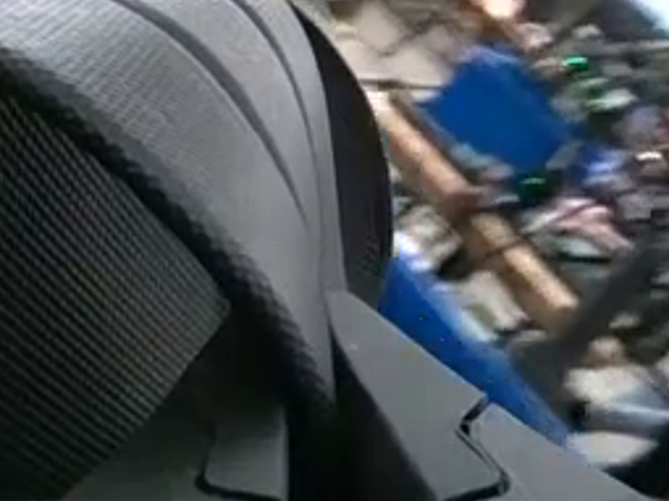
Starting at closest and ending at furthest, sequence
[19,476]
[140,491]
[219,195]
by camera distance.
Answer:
[140,491], [219,195], [19,476]

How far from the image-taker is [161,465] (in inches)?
2.49

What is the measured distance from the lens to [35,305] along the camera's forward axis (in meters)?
0.145

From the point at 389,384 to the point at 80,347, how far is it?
0.086 meters

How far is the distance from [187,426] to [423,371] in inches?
0.96

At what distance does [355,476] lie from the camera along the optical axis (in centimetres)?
8.2

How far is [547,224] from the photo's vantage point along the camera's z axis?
197.1 centimetres

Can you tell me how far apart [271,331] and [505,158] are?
2.066 m

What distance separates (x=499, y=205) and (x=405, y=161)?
23.6 cm

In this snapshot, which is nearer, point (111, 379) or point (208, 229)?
point (208, 229)

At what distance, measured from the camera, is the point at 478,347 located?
0.635m

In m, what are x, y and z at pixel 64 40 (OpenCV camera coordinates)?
(-0.028, -0.021, 0.083)

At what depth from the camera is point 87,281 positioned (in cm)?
14.9

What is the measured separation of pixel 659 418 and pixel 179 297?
74.6 centimetres

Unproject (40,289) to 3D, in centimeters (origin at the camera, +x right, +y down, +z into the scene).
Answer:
(-5.1, 0.7, 14.5)

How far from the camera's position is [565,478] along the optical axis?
64mm

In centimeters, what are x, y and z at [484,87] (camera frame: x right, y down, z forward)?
(36.8, -41.0, 216.0)

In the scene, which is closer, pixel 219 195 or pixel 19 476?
pixel 219 195

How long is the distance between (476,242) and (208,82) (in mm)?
1795

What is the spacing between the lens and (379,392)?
7.8cm

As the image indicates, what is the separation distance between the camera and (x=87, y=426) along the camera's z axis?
15.1 cm

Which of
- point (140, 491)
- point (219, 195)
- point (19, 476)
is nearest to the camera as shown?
point (140, 491)

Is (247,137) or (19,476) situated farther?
(19,476)
